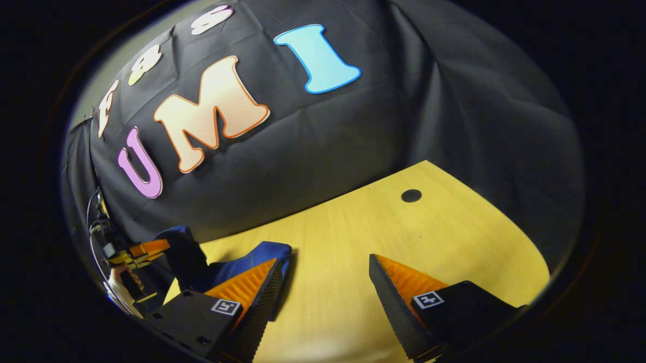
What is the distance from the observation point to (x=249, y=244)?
0.57 metres

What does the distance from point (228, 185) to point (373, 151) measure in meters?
0.50

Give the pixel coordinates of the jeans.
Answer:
(257, 254)

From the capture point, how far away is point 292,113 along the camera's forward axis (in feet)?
1.55

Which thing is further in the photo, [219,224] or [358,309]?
[219,224]

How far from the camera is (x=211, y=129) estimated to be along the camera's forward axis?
462mm

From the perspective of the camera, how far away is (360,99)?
0.47 metres

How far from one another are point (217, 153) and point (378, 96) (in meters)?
0.55

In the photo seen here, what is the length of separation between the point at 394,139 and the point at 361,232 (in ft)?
1.17

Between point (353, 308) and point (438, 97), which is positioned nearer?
point (353, 308)

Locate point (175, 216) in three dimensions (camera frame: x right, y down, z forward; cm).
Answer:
(-66.6, 17.3, 57.5)

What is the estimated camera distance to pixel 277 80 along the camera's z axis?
429 millimetres

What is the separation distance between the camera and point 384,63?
0.43 m

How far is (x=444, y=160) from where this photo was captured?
597 mm

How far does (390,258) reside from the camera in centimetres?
32.0

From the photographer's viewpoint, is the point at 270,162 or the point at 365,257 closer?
the point at 365,257

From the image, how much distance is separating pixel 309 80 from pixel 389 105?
0.868 feet

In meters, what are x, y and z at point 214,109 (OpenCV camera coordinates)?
(-0.342, -0.259, 0.438)
